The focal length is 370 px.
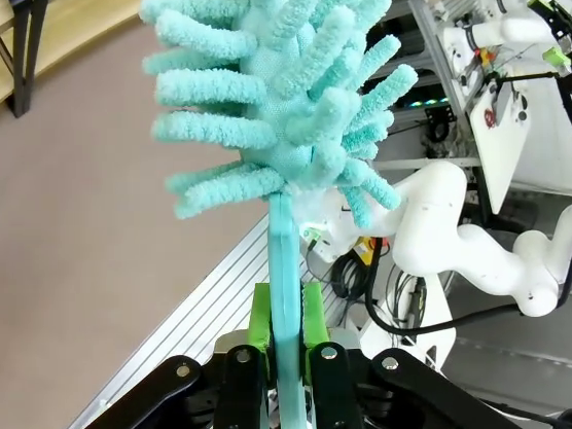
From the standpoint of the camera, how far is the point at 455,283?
3.117 metres

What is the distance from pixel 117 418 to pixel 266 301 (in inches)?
2.67

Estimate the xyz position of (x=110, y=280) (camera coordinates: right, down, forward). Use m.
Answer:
(-0.270, 0.101, 0.527)

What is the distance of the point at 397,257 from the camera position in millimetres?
695

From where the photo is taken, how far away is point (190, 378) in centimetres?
9.8

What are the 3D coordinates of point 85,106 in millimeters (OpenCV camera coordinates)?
(-296, -160, 483)

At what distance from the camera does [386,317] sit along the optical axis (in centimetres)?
106.3

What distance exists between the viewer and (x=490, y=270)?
73.1 cm

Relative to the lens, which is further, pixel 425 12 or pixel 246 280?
pixel 425 12

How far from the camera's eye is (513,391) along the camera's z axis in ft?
6.887

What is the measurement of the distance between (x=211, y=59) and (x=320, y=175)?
0.050m

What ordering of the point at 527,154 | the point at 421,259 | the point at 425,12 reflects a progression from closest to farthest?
the point at 421,259 < the point at 425,12 < the point at 527,154

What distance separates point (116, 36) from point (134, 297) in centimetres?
41.6

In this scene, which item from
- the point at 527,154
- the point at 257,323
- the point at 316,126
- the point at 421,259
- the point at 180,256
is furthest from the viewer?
the point at 527,154

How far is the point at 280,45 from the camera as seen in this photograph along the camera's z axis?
10.1 centimetres

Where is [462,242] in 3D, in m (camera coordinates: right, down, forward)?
(0.360, 0.056, 0.704)

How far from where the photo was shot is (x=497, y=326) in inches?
100.83

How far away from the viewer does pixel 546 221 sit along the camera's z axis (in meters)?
2.926

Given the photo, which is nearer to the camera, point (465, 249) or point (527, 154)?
point (465, 249)

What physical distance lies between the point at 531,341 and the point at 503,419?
2997mm

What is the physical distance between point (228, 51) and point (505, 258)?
83.8 cm

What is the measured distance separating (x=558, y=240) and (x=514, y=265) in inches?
4.75

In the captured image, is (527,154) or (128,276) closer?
(128,276)
